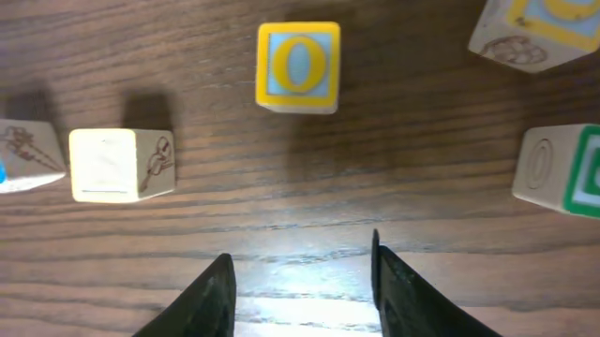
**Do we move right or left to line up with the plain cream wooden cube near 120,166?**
left

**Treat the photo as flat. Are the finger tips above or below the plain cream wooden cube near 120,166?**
below

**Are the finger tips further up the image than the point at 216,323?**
yes

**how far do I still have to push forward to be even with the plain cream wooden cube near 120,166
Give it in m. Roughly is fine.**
0.04

